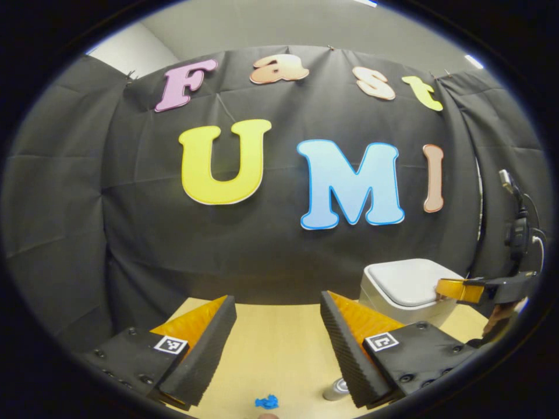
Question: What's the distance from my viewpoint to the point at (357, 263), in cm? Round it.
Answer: 63 cm

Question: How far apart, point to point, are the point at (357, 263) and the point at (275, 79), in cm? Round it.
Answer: 90 cm

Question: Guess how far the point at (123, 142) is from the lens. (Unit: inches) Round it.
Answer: 23 in

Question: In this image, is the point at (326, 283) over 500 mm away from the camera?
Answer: yes

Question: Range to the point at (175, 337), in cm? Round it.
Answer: 7 cm

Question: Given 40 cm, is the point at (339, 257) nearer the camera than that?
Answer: no

